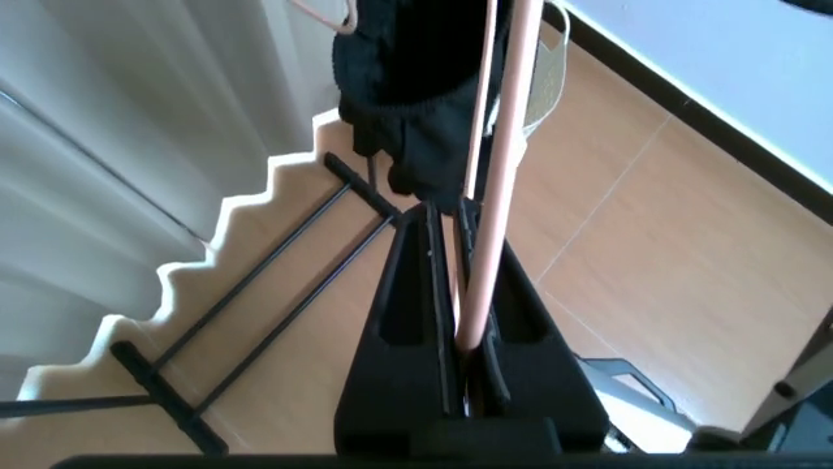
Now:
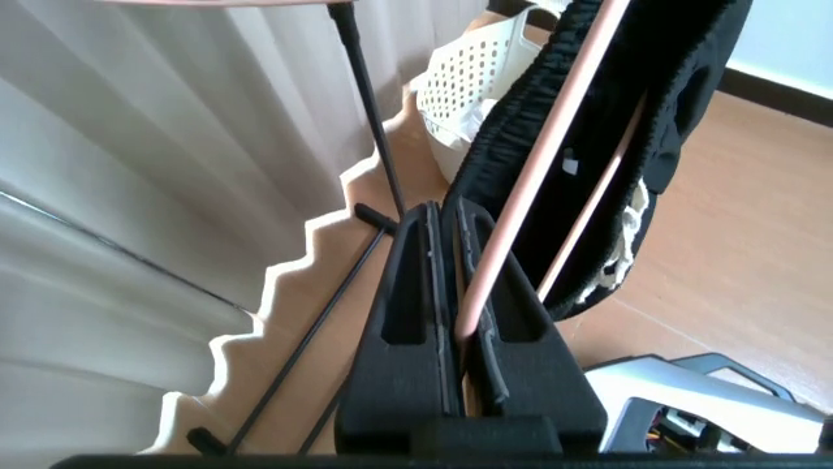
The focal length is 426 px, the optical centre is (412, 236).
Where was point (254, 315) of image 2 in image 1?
[206, 244]
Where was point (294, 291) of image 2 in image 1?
[249, 226]
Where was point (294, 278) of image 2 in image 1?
[250, 212]
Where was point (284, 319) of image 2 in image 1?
[235, 252]
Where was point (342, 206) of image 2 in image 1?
[309, 149]
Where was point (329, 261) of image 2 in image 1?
[289, 202]
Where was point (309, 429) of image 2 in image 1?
[239, 359]
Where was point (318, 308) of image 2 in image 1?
[269, 246]
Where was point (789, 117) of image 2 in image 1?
[739, 157]
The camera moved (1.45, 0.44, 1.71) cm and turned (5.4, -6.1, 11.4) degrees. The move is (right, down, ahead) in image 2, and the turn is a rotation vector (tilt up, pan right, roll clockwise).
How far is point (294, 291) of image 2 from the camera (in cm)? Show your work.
Match in image 1: (249, 226)
Lens distortion: small
Corrected for the turn = (249, 226) rotated by (-5.4, 6.1, -11.4) degrees = (303, 293)
Disparity in x = 303 - 294 = 9 px, too small to triangulate
Depth ~ 121.3 cm
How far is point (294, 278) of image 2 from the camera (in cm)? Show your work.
Match in image 1: (250, 212)
Lens distortion: small
Corrected for the turn = (250, 212) rotated by (-5.4, 6.1, -11.4) degrees = (302, 279)
Disparity in x = 302 - 294 = 8 px, too small to triangulate
Depth ~ 122.7 cm
